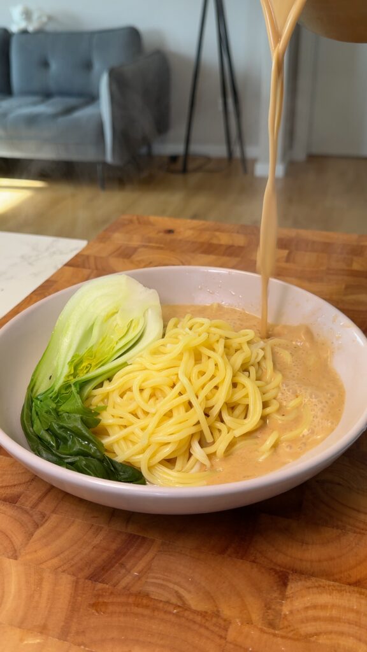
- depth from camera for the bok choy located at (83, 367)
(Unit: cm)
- 52.3 centimetres.
